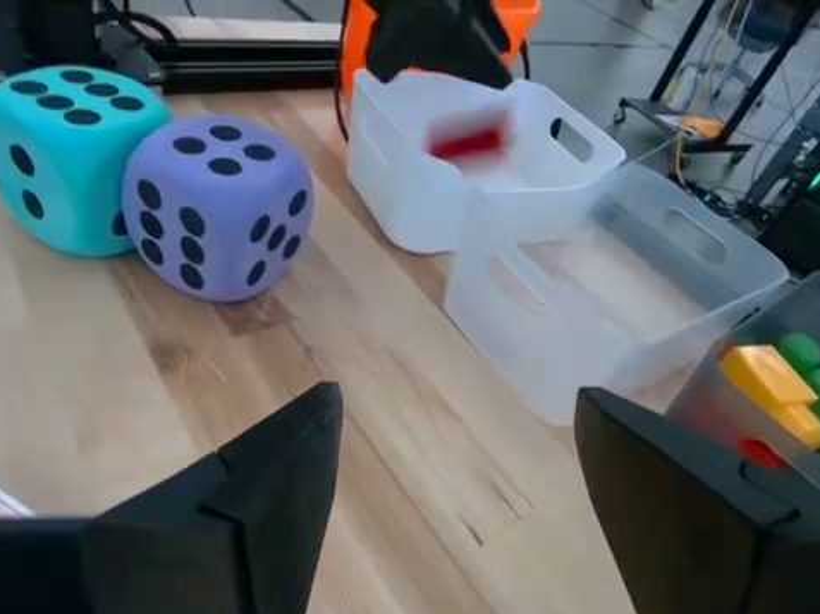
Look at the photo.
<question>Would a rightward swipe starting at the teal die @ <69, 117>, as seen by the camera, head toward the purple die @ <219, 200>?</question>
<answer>Yes.</answer>
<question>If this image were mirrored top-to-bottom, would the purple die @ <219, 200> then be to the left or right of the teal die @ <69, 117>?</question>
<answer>Right.</answer>
